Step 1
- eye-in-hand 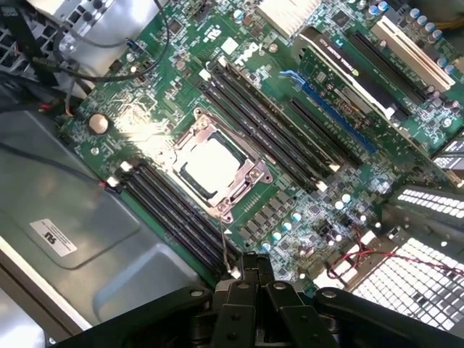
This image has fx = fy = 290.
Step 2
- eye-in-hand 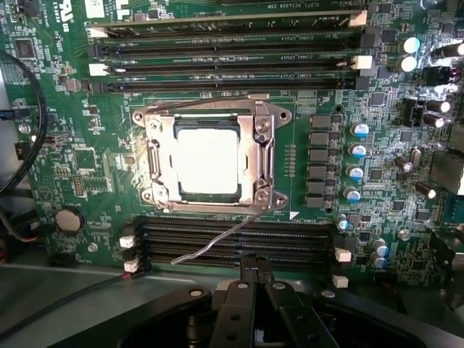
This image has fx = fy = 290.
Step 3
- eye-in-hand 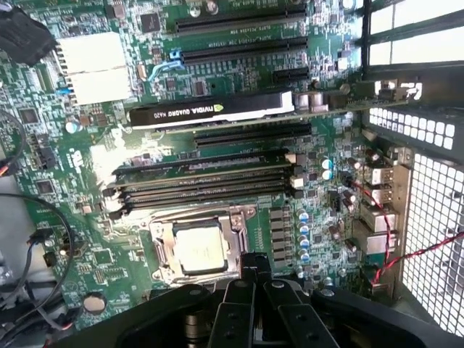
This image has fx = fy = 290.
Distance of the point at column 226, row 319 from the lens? 81 mm
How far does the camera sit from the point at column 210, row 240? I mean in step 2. 205 mm
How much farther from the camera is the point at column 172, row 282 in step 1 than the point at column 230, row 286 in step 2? 146 mm
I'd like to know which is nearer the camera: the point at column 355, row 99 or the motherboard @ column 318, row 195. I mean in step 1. the point at column 355, row 99
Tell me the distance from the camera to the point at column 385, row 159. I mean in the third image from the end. 266 mm
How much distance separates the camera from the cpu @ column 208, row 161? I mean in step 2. 182 mm
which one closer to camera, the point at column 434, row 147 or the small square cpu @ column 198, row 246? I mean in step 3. the point at column 434, row 147
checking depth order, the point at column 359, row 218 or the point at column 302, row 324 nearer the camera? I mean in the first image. the point at column 302, row 324
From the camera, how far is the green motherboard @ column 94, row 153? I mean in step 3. 227 mm
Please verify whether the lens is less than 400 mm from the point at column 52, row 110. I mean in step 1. yes
